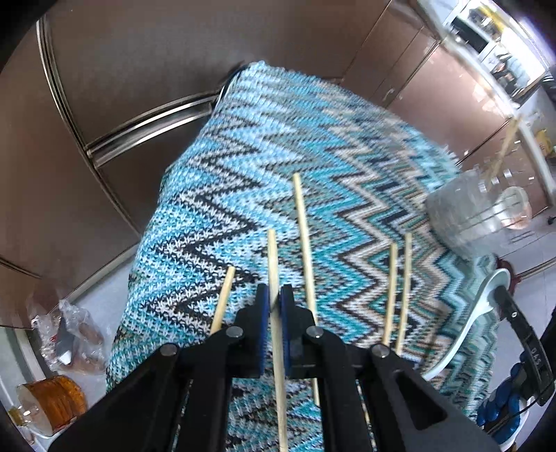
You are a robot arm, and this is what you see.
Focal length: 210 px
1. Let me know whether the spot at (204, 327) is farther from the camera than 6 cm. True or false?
True.
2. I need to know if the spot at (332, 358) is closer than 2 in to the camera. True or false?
False.
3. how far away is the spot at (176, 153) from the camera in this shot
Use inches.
Approximately 12.4 in.
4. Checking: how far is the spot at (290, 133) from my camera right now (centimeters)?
Approximately 20.8 cm.
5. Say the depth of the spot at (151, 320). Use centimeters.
Approximately 11.6 cm.
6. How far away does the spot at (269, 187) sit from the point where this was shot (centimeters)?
Approximately 17.6 cm.
